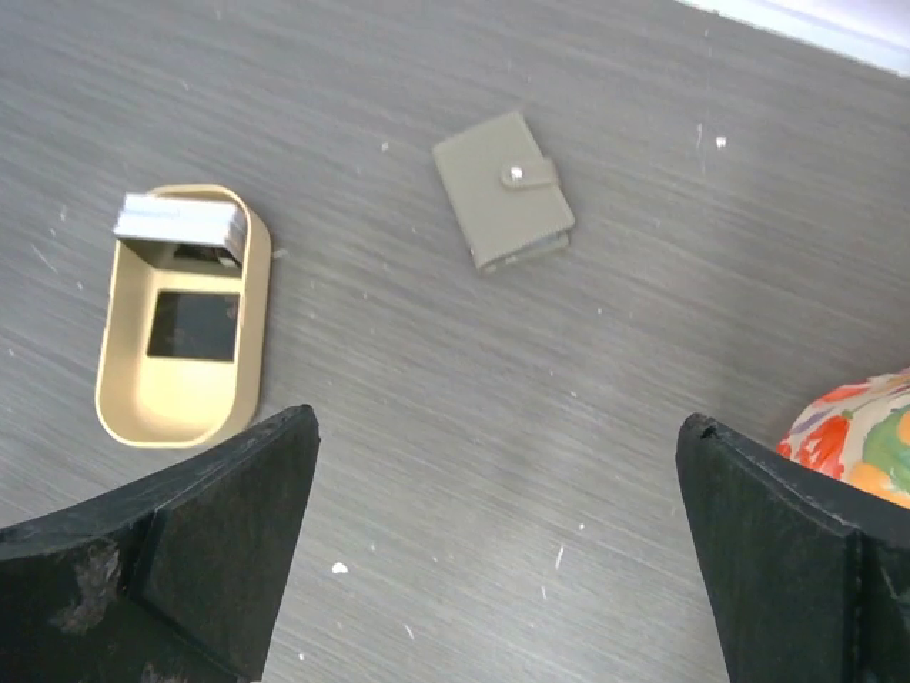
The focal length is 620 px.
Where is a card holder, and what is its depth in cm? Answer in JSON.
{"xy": [504, 190], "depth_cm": 45.9}
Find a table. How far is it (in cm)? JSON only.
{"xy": [652, 358], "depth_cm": 44.0}
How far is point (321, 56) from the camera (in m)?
0.51
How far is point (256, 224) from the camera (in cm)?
44.7
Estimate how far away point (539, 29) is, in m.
0.50
